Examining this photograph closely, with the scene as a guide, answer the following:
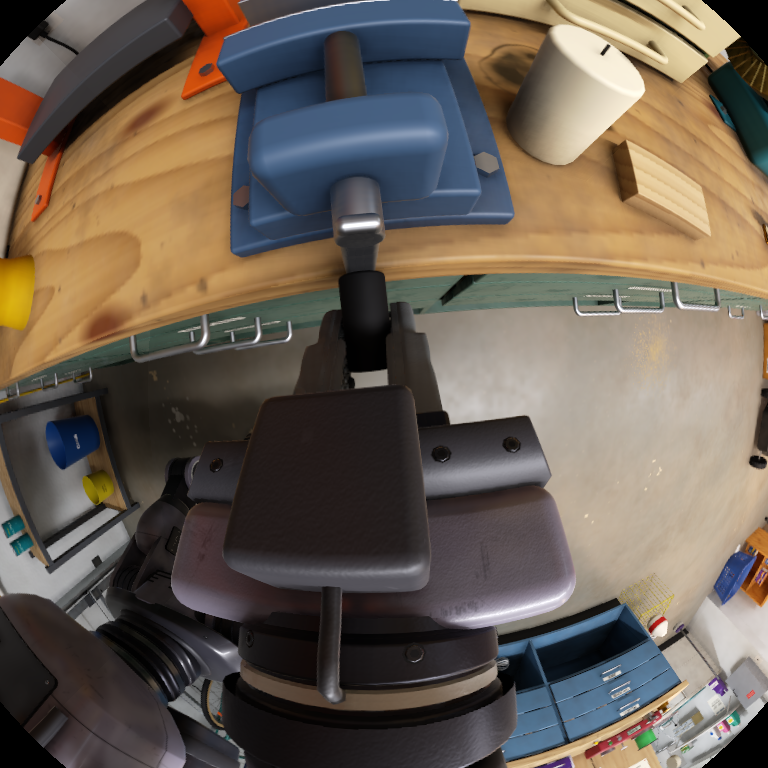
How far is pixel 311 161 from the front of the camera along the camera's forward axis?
6.5 cm

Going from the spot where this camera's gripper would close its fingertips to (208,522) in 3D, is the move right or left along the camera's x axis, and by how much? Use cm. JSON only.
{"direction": "left", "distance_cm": 3.6}

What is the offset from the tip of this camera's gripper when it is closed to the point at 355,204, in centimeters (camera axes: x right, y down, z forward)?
(-0.1, -2.3, -7.9)

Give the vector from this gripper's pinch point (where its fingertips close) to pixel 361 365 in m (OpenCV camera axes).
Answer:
(-0.003, 0.021, -0.025)

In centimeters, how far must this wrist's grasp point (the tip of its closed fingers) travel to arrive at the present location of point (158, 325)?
17.1

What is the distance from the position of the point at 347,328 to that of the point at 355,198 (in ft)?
0.208

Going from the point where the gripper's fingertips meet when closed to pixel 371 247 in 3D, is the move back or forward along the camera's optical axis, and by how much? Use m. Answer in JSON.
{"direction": "back", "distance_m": 0.062}

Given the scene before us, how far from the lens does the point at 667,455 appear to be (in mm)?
1030

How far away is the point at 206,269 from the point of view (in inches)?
5.88

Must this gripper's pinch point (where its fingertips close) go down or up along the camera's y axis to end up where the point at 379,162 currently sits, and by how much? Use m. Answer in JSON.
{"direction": "up", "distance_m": 0.033}

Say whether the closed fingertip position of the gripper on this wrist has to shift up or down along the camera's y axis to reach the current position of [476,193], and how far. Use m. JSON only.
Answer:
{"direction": "up", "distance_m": 0.048}

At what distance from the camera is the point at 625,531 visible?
1103 millimetres

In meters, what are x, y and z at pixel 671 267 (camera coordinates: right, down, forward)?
(0.204, -0.083, 0.132)

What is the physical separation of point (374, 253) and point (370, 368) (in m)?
0.050

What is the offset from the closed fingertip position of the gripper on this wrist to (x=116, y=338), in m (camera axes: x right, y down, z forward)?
(-0.224, -0.010, 0.030)

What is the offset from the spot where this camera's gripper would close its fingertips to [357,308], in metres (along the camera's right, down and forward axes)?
(-0.004, -0.003, -0.029)

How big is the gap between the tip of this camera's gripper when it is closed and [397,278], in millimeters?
43

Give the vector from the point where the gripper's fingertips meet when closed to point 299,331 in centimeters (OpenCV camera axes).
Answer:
(-29.4, -15.8, 87.7)

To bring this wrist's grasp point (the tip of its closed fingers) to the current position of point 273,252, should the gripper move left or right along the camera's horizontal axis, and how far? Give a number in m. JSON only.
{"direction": "left", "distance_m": 0.053}
